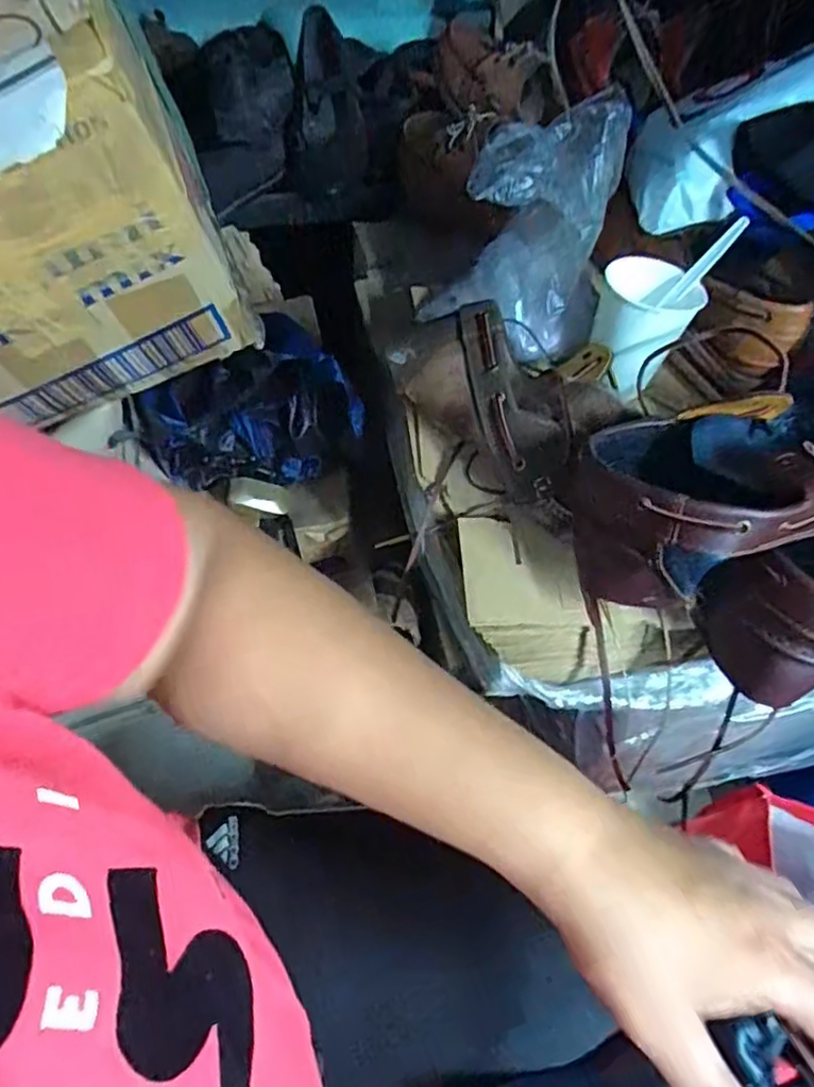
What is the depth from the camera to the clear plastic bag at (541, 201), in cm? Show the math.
Edge pixels: (618, 89), (517, 359)
True size across the view ≈ 21.9 cm
Size in the image = √((618 − 517)² + (359 − 89)²) = 288 px
Focal length ≈ 680 px
Distance = focal length × true size / size in the image = 680 × 21.9 / 288 = 51.7 cm
